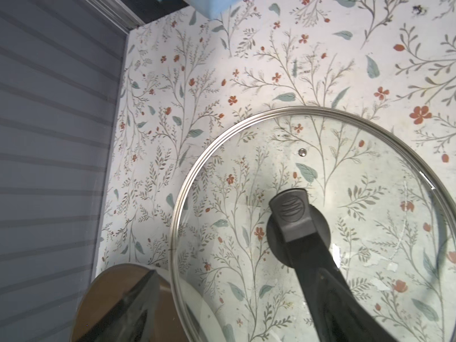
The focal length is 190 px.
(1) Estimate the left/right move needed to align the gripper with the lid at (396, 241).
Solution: right by 17.8 centimetres
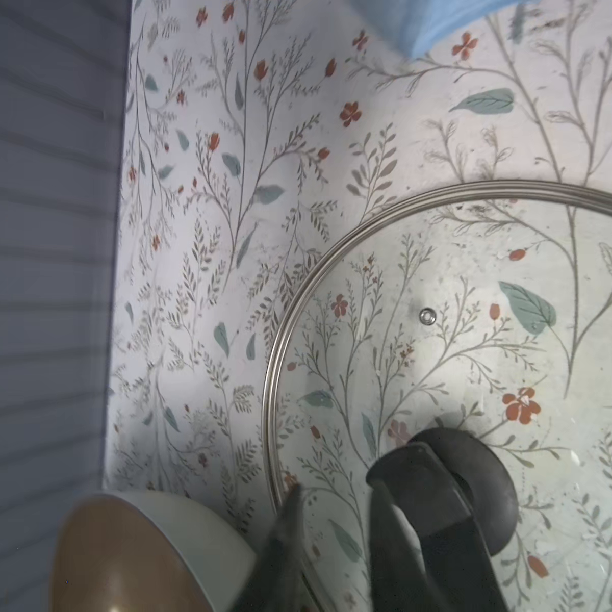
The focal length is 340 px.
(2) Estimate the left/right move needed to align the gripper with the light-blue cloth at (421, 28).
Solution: right by 5.4 centimetres
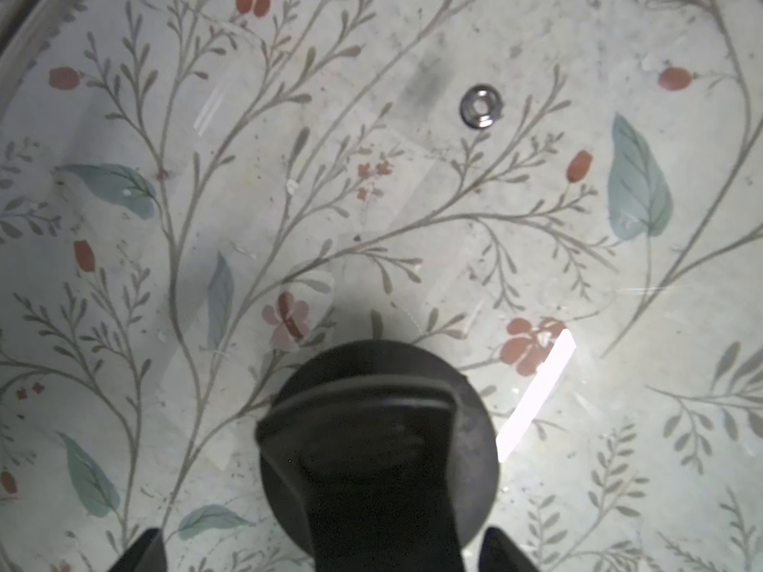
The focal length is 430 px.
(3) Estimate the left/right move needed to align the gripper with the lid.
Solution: right by 6.7 centimetres
